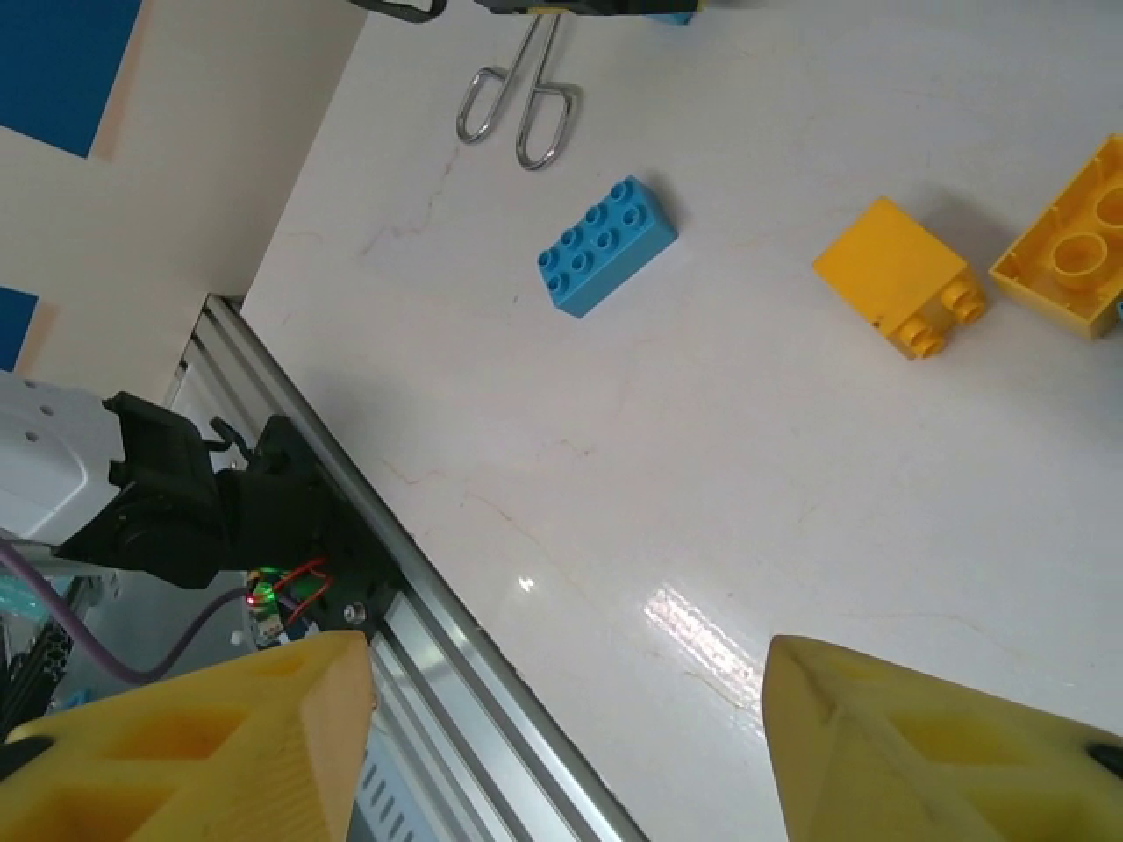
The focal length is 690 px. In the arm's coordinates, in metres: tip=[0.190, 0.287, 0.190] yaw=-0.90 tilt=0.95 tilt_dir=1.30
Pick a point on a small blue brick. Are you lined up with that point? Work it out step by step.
Small blue brick: at (622, 232)
Spot straight below the gripper: (905, 626)
Gap right in the image ≈ -0.097 m
Gap up in the image ≈ 0.169 m
Image right, in the arm's axes = (cos(yaw), sin(yaw)) = (cos(-0.90), sin(-0.90)) = (0.622, -0.783)
Image up, in the arm's axes = (-sin(yaw), cos(yaw)) = (0.783, 0.622)
Move = gap right · image right + gap up · image up = -0.097 · (0.622, -0.783) + 0.169 · (0.783, 0.622) = (0.072, 0.181) m
Target = tip + move = (0.190, 0.287) + (0.072, 0.181) = (0.262, 0.468) m
Distance to move = √(0.072² + 0.181²) = 0.195 m
Lined up (within 0.02 m)? 0.195 ≥ 0.02, so no
